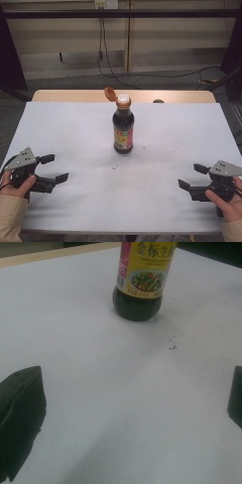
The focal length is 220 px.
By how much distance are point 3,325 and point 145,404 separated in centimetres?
17.9

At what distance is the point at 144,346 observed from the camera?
0.818 ft

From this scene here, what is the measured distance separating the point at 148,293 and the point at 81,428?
17.5 cm

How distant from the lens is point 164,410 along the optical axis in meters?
0.187

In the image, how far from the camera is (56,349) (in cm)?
22.4

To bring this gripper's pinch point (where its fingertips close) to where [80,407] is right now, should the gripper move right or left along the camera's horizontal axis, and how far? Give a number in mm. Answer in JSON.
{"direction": "left", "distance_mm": 40}

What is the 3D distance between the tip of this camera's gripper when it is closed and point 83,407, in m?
0.079

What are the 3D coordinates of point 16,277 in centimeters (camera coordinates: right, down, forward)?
(-16.2, -13.3, 33.1)

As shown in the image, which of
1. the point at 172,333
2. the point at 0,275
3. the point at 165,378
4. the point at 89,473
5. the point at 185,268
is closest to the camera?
the point at 89,473

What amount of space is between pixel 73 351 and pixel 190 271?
1.209 feet

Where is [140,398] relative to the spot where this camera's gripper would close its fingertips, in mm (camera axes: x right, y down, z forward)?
(11, 25, 79)

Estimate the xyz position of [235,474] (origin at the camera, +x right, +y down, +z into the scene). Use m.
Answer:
(0.080, 0.078, 0.155)

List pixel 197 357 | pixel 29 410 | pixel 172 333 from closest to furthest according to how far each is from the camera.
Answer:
pixel 29 410 < pixel 197 357 < pixel 172 333

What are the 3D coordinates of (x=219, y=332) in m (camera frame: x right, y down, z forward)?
(0.133, -0.042, 0.299)

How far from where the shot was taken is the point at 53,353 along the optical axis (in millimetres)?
218

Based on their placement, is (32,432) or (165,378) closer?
(32,432)

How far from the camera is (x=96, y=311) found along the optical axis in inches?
11.43

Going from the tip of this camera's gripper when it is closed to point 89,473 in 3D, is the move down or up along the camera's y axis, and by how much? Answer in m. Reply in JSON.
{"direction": "down", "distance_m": 0.065}

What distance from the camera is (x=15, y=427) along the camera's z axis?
67mm

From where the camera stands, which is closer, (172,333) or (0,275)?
(172,333)

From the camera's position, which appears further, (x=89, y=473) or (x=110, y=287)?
(x=110, y=287)

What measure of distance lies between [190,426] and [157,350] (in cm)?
9.6

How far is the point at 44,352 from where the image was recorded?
8.56 inches

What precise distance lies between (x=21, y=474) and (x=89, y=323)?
182 millimetres

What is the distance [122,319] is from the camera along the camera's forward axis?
287mm

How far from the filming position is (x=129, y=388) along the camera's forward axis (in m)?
0.199

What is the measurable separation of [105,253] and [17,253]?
4.278 feet
